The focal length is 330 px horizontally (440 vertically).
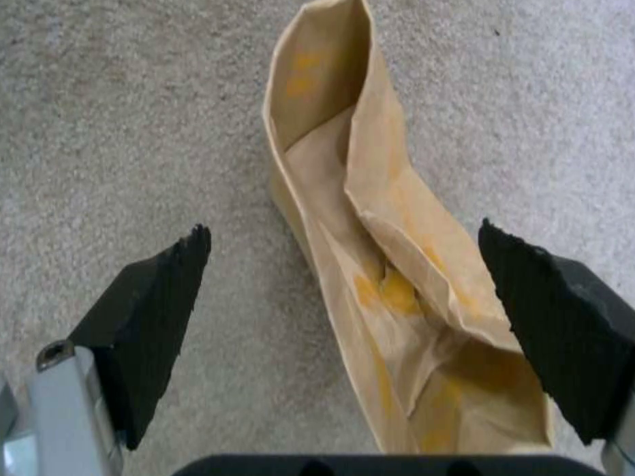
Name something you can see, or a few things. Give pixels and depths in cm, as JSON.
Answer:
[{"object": "tan cardboard tray", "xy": [373, 267], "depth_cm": 19.0}]

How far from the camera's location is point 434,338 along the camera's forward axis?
19.0 cm

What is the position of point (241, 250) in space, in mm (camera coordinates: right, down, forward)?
(-39, 5, 174)

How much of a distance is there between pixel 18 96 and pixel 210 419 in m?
0.15

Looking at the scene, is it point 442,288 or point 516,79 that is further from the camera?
point 516,79

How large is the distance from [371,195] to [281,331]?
7.4 centimetres

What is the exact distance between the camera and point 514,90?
0.23 m

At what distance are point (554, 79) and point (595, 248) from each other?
0.10 meters

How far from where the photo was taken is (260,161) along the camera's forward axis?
182mm

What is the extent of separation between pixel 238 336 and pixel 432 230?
119 mm

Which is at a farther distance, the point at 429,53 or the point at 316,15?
the point at 429,53

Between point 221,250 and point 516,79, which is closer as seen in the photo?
point 221,250

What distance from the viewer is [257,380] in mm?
167

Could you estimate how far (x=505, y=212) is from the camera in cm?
21.6

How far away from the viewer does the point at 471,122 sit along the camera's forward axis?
219 millimetres

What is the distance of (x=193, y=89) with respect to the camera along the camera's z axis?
179mm

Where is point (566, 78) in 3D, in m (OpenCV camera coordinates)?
(0.186, -0.089, 0.245)

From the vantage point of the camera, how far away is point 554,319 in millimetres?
87
